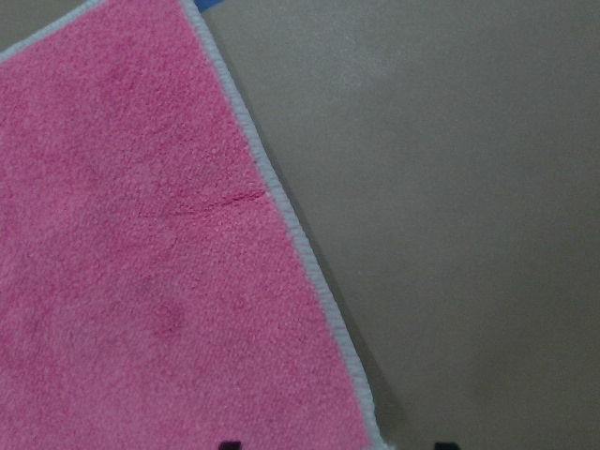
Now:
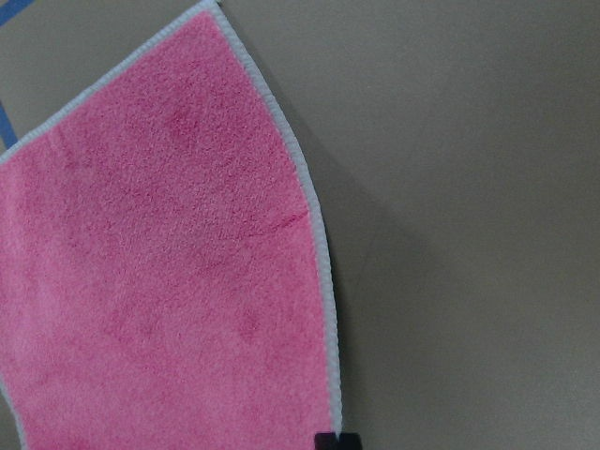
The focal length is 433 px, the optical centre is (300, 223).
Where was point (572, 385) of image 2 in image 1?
out of view
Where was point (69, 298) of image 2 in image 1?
out of view
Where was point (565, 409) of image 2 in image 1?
out of view
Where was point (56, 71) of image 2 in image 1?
out of view
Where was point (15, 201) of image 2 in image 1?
out of view
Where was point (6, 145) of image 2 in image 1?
out of view
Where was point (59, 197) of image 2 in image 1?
out of view
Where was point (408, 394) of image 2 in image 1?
out of view
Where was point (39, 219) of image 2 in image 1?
out of view
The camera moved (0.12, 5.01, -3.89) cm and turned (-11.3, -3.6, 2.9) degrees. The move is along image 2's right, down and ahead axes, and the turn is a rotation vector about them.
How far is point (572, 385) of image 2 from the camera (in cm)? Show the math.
Same point in image 1: out of view, so can't triangulate
Estimated depth ~ 21.0 cm
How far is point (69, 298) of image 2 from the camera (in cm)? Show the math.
Same point in image 1: out of view, so can't triangulate
Estimated depth ~ 26.4 cm
